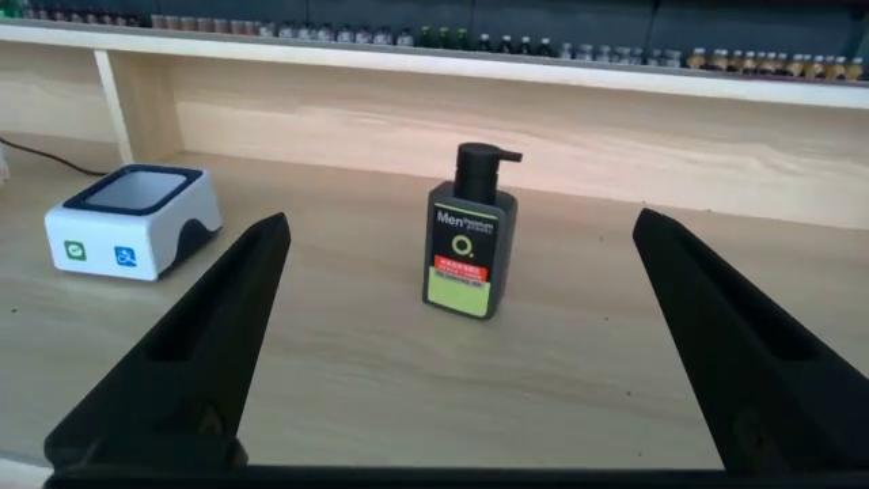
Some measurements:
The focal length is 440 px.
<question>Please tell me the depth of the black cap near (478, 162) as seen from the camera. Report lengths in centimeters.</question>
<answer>33.0 centimeters</answer>
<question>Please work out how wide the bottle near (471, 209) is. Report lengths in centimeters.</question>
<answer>6.8 centimeters</answer>
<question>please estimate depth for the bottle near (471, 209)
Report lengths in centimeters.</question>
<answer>34.2 centimeters</answer>
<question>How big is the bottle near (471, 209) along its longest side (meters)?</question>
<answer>0.141 meters</answer>
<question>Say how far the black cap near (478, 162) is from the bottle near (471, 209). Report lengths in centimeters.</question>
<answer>3.7 centimeters</answer>
